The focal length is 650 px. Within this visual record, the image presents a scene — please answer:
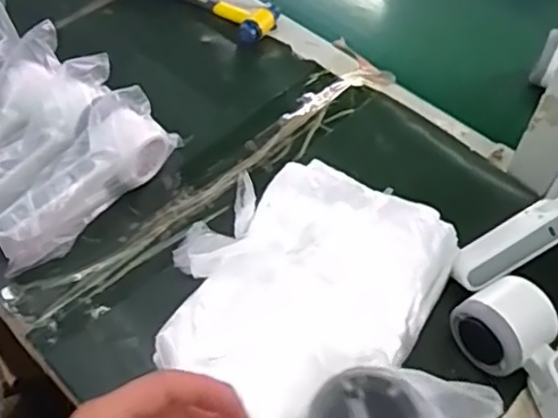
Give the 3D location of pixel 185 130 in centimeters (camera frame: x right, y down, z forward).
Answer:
(-9.3, -7.9, 65.1)

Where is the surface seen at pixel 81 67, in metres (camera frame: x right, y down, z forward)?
(-0.178, -0.128, 0.583)

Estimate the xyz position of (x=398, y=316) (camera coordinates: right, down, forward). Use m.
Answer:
(0.087, 0.079, 0.483)

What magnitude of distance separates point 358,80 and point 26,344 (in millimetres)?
419

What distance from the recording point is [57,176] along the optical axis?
541 millimetres

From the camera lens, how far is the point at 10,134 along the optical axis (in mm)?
559

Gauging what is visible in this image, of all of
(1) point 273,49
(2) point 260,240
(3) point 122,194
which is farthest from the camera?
(1) point 273,49

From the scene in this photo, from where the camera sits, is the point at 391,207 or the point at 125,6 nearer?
the point at 391,207

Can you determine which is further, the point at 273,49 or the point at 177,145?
the point at 273,49

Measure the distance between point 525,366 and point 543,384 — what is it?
16 mm

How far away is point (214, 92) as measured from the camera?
68.3 centimetres

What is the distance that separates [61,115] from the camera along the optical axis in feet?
1.80

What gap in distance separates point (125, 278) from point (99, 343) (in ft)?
0.20

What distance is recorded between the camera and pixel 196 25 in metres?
0.73

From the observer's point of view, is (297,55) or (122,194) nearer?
(122,194)

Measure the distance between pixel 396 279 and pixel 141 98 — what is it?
10.48 inches

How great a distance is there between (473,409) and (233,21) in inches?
21.41

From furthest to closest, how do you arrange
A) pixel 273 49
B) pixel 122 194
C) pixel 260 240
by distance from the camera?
pixel 273 49 → pixel 122 194 → pixel 260 240

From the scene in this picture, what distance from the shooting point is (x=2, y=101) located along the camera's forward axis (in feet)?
1.86

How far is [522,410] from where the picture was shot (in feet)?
1.58

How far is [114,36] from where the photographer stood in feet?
2.41

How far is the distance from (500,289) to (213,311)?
212 millimetres

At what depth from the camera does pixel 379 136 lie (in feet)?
2.08
